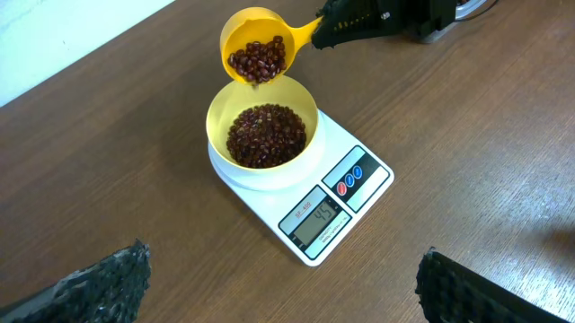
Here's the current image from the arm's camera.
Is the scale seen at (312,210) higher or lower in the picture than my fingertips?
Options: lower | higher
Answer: higher
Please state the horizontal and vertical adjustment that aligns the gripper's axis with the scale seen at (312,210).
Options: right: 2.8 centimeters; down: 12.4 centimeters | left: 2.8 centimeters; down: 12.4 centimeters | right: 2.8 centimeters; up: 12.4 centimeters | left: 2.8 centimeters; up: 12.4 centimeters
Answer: right: 2.8 centimeters; down: 12.4 centimeters
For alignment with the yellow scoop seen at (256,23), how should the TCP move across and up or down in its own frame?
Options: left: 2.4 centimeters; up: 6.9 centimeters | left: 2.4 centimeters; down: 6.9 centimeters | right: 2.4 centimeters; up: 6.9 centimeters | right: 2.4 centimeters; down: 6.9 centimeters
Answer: left: 2.4 centimeters; up: 6.9 centimeters
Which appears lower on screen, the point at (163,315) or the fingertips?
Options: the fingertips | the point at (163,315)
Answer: the point at (163,315)
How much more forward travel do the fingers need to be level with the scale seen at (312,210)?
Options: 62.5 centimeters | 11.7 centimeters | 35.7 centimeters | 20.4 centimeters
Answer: 20.4 centimeters
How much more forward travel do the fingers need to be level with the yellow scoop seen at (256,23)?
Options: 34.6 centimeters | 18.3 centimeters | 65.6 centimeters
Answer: 18.3 centimeters
